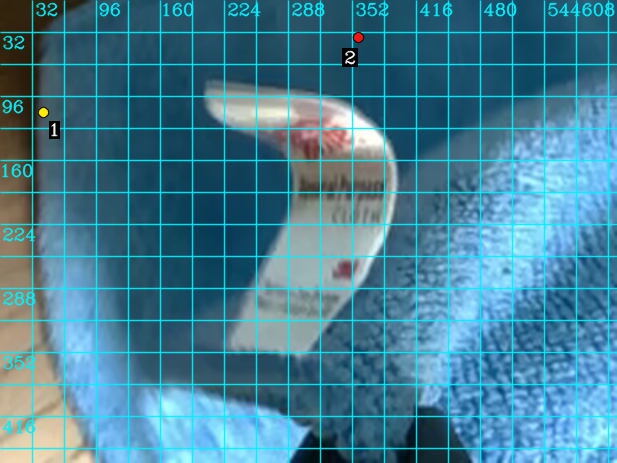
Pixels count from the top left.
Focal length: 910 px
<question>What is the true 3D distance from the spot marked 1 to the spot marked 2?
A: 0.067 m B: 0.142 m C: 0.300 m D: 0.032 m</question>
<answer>A</answer>
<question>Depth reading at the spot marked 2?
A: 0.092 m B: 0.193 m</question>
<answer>B</answer>
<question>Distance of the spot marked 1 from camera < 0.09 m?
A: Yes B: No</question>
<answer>B</answer>
